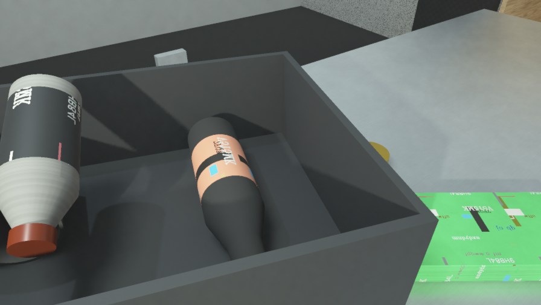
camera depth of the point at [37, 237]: 10.0 in.
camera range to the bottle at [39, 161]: 10.7 in.
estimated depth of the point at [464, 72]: 27.3 in.
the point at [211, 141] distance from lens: 15.9 in.
